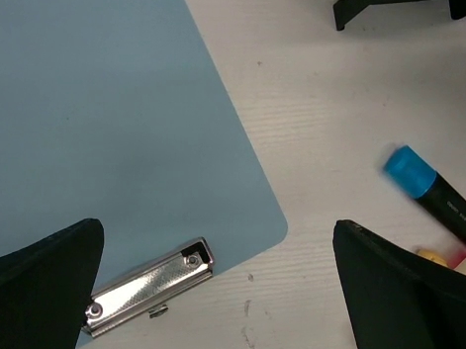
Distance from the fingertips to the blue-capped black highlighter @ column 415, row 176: 19 centimeters.
